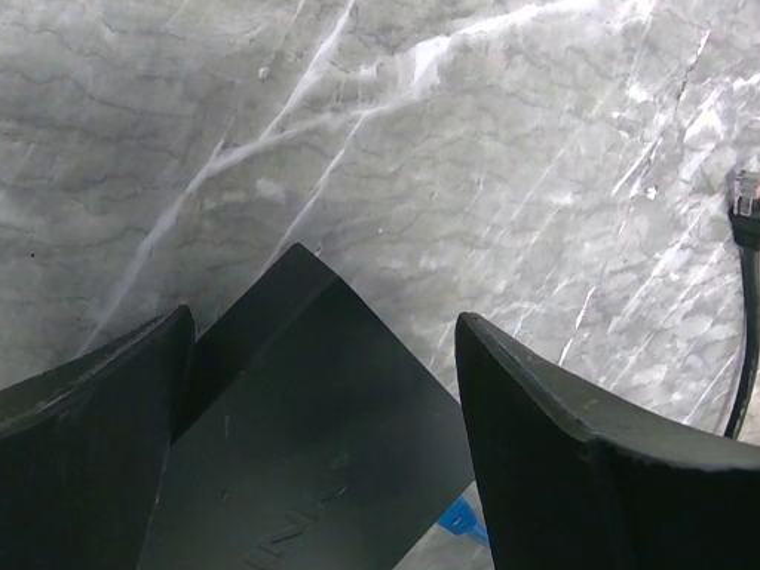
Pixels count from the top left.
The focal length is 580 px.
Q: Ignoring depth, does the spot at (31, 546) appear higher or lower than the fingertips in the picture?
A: Lower.
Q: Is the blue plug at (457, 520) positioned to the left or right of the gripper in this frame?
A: Right.
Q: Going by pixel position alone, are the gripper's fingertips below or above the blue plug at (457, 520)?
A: Above.
